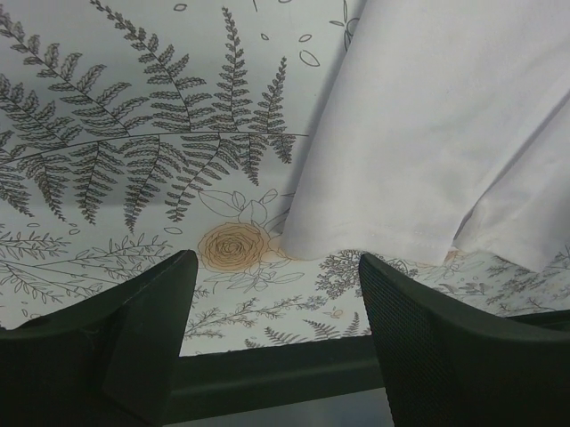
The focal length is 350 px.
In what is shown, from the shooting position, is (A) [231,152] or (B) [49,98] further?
(A) [231,152]

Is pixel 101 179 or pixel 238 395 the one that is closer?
pixel 101 179

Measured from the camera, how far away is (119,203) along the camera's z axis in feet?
0.535

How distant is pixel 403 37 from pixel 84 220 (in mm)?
163

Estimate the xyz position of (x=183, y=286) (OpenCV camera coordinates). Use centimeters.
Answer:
(-3.6, 2.6, 13.1)

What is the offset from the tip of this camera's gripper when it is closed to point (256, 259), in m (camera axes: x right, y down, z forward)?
(-0.011, 0.007, 0.060)

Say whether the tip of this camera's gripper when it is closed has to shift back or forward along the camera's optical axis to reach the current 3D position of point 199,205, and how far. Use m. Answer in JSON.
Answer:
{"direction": "forward", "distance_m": 0.024}

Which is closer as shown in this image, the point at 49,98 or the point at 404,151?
the point at 49,98

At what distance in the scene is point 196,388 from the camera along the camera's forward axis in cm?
30.0

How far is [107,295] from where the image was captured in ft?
0.307

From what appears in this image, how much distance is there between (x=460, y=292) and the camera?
295mm

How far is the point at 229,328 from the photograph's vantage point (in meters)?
0.252

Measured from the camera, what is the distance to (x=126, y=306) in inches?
3.37

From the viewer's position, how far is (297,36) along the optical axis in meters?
0.132

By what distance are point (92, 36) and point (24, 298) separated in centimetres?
14.8

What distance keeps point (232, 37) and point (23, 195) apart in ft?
0.366

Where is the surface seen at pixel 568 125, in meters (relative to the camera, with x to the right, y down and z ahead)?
(0.163, -0.051, 0.194)

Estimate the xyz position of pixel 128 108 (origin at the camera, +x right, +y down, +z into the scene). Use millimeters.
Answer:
(-58, -43, 136)

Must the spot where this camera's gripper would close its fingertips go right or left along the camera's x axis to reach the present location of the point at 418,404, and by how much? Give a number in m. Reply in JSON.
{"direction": "right", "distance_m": 0.036}

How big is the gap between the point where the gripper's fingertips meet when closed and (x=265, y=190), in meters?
0.042

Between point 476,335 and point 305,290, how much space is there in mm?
183

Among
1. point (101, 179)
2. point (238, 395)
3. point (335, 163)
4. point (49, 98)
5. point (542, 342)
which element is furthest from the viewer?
point (238, 395)

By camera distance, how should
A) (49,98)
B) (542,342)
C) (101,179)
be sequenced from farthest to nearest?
(101,179)
(49,98)
(542,342)

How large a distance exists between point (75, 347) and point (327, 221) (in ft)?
0.464

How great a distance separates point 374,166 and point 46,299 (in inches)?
7.64

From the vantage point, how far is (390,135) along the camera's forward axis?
0.563 ft

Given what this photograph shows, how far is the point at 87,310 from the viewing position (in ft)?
0.271
